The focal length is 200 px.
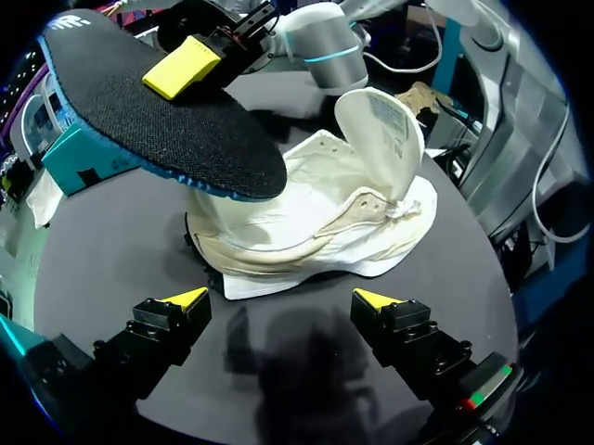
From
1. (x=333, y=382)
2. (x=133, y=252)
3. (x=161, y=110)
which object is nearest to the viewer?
(x=161, y=110)

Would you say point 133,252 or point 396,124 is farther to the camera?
point 133,252

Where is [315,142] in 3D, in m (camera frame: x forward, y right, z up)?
(0.152, 0.021, 0.066)

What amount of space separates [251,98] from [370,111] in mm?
477

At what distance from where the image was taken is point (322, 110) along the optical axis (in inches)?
16.71

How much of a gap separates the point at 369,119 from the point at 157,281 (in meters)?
0.263

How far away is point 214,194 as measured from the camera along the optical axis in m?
0.076

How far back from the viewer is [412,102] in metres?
1.600

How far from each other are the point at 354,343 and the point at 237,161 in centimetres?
18.6

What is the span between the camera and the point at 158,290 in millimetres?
178

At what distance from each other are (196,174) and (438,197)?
14.50 inches

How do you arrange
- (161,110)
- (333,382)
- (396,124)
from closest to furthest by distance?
(161,110) < (396,124) < (333,382)

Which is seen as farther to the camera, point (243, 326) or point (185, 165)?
point (243, 326)

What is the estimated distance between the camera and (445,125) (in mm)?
776

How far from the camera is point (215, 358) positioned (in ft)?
0.478

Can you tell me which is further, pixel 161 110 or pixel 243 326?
pixel 243 326

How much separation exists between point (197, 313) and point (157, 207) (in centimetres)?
23.6

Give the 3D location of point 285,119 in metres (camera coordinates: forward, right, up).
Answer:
(0.389, -0.010, 0.226)

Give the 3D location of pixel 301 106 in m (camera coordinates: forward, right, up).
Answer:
(0.437, 0.028, 0.294)

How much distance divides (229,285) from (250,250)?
0.230ft

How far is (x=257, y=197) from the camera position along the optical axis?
0.090 metres

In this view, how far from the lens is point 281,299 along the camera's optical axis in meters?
0.185

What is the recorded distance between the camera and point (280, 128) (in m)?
0.363
